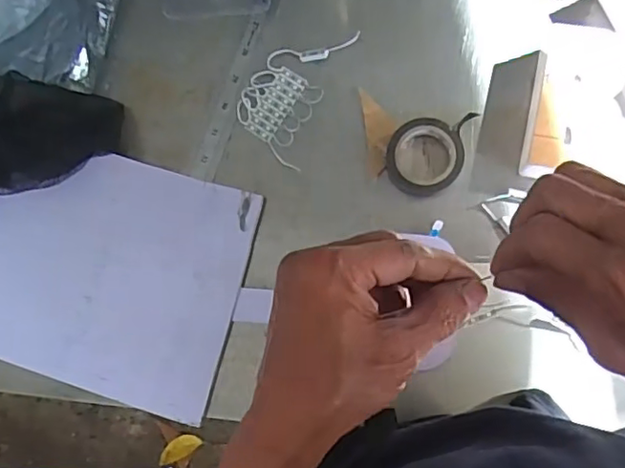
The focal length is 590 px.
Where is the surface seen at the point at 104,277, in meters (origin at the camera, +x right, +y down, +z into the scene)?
(-0.180, 0.038, 0.515)

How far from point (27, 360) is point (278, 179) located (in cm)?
27.0

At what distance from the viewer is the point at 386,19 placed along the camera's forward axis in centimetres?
50.6

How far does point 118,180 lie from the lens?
51.5 centimetres

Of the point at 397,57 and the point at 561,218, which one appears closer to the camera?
the point at 561,218

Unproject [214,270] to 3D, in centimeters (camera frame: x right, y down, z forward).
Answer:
(-8.3, 3.1, 50.4)

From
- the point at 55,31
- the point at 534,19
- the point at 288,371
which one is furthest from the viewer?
the point at 55,31

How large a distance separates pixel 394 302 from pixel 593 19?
327 mm

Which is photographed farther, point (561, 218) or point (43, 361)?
point (43, 361)

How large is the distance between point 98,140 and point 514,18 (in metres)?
0.37

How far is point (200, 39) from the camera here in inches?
21.00

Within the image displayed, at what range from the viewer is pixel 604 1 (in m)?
0.49

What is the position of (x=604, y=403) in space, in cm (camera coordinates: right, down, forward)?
(22.4, 13.0, 45.5)

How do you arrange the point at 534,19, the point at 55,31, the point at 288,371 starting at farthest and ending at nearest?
the point at 55,31
the point at 534,19
the point at 288,371

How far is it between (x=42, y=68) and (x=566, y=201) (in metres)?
0.46

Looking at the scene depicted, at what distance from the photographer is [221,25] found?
1.744ft

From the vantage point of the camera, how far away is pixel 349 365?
0.26 m

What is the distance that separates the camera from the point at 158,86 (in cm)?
53.4

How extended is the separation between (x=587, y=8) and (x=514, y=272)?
31.0 centimetres

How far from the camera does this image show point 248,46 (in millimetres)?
525

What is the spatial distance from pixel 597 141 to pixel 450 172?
0.12 metres

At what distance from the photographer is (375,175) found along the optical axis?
19.65 inches

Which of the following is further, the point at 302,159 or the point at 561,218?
the point at 302,159
